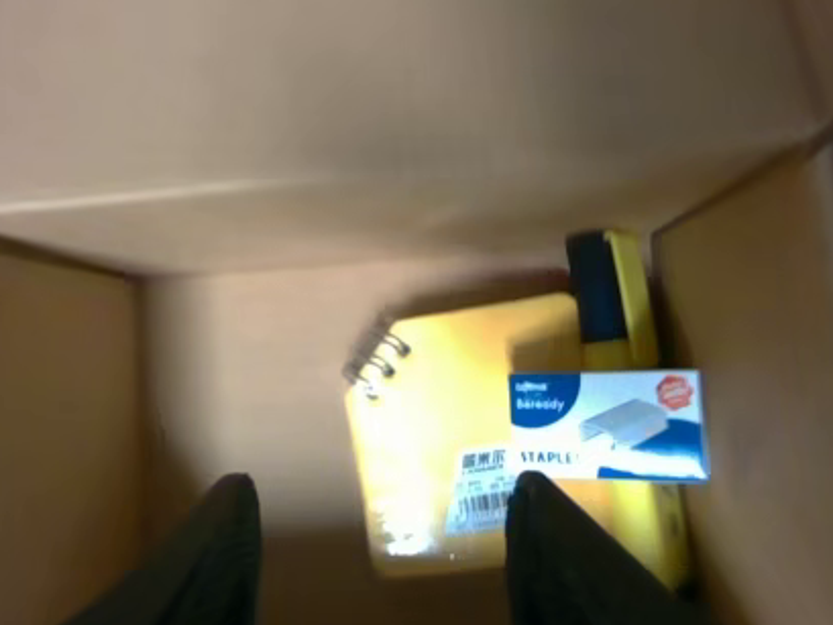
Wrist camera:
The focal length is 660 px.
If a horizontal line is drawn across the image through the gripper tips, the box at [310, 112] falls above it.
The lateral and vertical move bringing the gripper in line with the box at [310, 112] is 0.01 m left and 0.05 m up.
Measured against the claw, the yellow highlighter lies right.
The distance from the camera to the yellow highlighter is 0.20 m.
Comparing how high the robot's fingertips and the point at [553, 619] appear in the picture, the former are higher.
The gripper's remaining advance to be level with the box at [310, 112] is 0.07 m.
